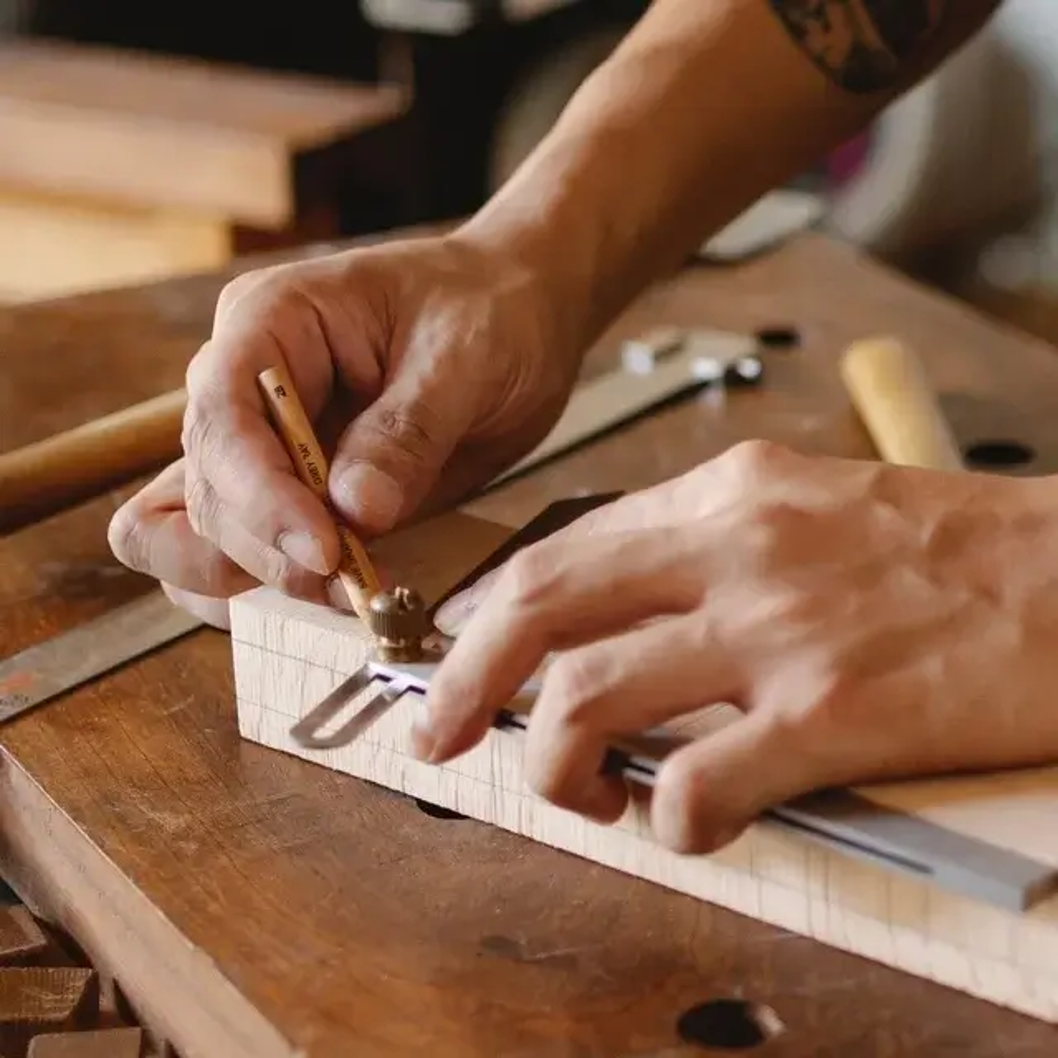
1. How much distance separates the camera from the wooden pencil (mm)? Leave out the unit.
715
